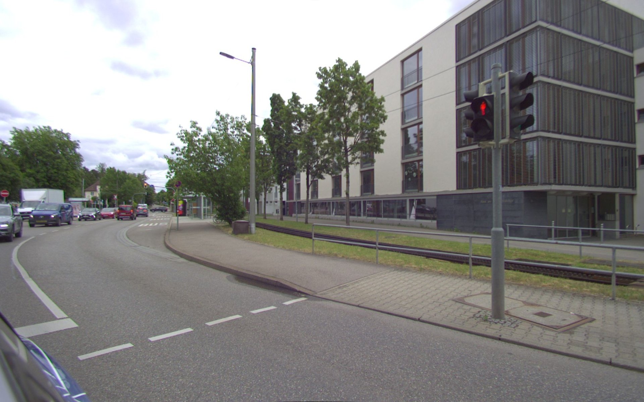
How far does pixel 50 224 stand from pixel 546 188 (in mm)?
33231

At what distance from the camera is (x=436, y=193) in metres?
21.2

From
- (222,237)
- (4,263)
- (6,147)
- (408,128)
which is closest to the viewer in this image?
(4,263)

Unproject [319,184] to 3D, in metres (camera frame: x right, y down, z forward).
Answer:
(0.30, -1.89, 41.92)

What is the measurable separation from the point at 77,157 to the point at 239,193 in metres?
69.1

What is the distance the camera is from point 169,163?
63.4 feet

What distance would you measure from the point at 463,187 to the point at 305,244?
41.6 ft

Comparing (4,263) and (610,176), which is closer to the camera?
(4,263)

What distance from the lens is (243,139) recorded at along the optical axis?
69.6 feet

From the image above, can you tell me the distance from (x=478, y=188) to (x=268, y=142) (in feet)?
69.2

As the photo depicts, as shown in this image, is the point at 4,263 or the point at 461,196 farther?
the point at 461,196

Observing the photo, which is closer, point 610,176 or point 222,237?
point 222,237

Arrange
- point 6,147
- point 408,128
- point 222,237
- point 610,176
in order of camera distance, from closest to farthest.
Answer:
point 222,237 → point 610,176 → point 408,128 → point 6,147

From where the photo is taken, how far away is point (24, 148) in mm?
64018

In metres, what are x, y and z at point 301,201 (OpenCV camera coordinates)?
(-2.09, 0.27, 44.01)

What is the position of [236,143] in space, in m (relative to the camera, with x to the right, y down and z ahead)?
(-4.77, -3.22, 19.84)

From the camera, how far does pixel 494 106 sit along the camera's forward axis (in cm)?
438

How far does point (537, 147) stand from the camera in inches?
662

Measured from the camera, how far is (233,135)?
2111cm

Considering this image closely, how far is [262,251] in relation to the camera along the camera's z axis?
10875mm

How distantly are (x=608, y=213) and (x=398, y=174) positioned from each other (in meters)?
13.1

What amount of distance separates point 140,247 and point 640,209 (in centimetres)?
2727

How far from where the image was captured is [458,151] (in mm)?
21510
